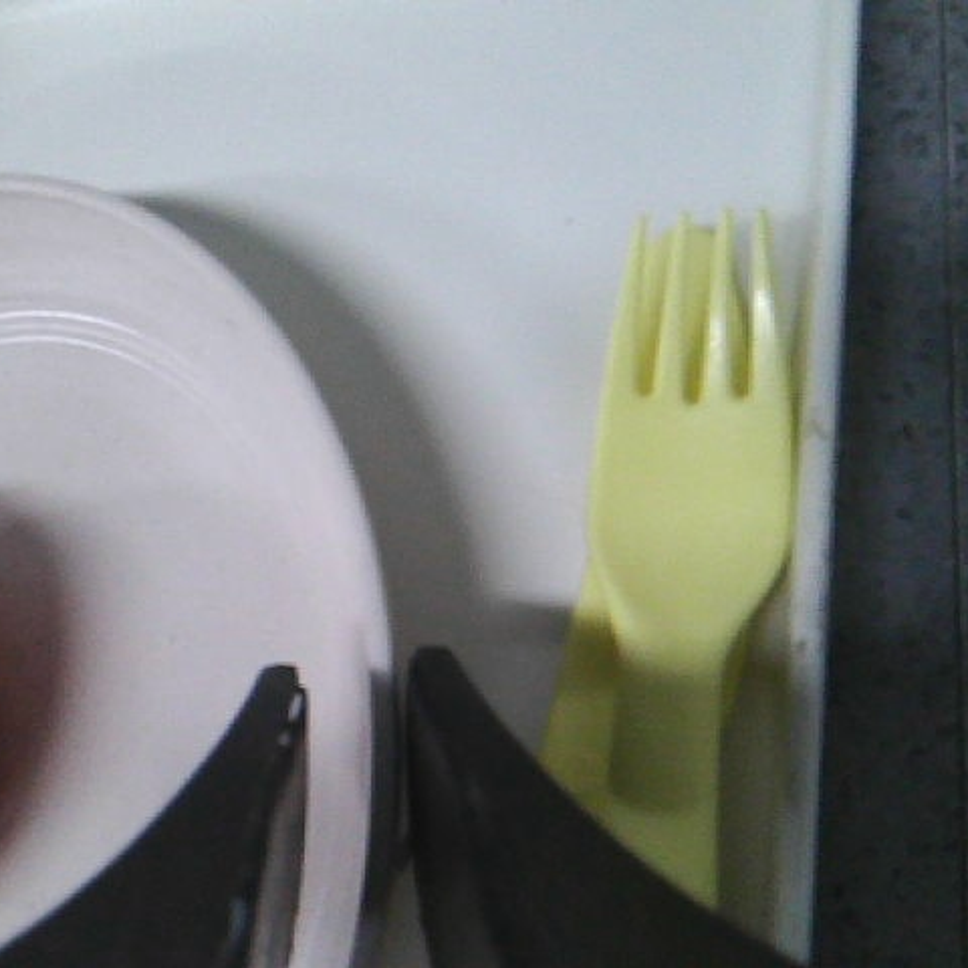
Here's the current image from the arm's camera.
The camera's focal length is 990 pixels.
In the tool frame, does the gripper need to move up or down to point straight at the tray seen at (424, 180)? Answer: Up.
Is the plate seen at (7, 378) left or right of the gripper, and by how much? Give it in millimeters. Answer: 68 mm left.
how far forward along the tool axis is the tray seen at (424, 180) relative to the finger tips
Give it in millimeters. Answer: About 82 mm.
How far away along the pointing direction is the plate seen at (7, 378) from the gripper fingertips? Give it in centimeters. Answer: About 8 cm.
